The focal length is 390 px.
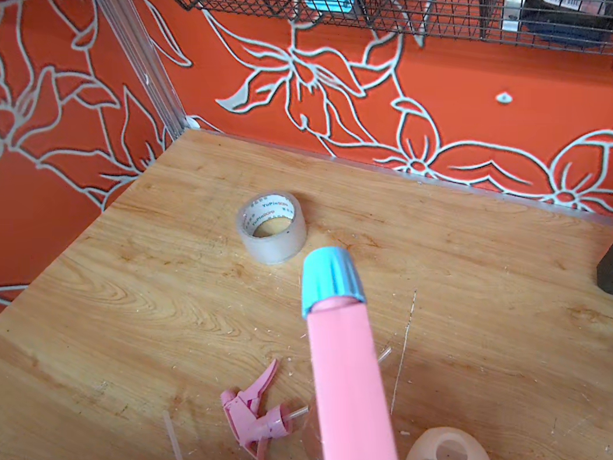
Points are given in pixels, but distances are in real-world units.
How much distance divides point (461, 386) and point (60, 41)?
73.7cm

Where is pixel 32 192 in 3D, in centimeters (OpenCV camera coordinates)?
(-41.0, -4.9, 69.4)

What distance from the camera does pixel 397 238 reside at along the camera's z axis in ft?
1.833

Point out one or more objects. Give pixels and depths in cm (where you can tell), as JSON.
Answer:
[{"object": "light wooden table", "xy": [554, 297], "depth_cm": 44.2}, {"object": "black wire basket", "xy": [433, 11]}, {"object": "all-pink plastic trigger spray nozzle", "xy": [252, 411], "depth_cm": 43.4}, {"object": "pink-and-blue plastic trigger spray nozzle", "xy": [349, 381], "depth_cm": 8.7}]

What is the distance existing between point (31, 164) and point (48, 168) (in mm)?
23

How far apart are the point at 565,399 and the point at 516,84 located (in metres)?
0.363

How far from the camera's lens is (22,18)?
64.4cm

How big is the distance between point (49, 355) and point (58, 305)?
0.077 metres

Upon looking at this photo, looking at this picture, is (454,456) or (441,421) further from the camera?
(441,421)

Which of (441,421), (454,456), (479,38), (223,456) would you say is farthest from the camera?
(223,456)

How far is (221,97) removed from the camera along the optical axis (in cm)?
77.6

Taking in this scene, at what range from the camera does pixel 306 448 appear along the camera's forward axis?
406 mm

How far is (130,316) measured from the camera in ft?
1.886

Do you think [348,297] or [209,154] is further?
[209,154]

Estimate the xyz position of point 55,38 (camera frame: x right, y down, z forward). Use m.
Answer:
(-0.362, -0.261, 0.683)

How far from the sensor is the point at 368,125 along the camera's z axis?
0.644 meters

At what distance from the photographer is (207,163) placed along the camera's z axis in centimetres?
76.2

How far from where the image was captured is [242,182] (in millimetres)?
710
